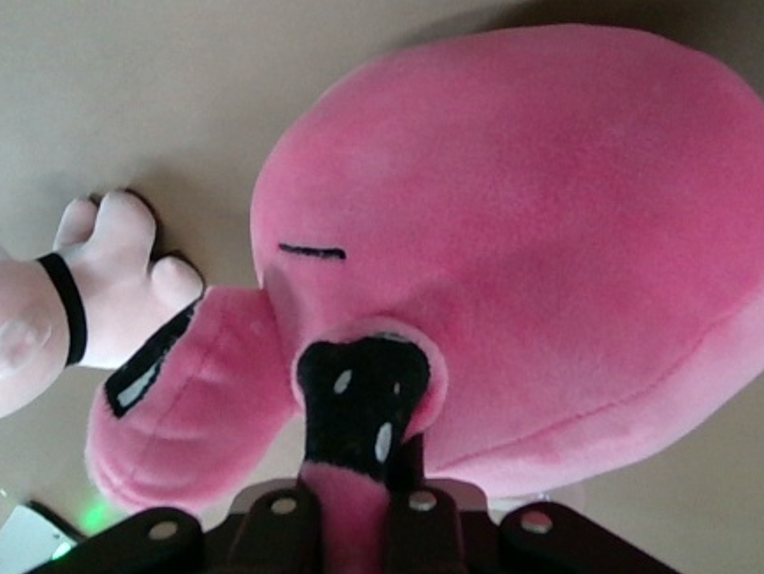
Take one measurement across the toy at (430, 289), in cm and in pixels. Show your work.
Physical size ~ 12.2 cm
Edge pixels: (321, 99), (545, 488)
Apparent size = sqrt((545 - 321)**2 + (488 - 99)**2) = 449 px
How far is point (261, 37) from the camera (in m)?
0.334
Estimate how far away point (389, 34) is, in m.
0.301
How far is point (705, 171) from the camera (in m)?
0.167
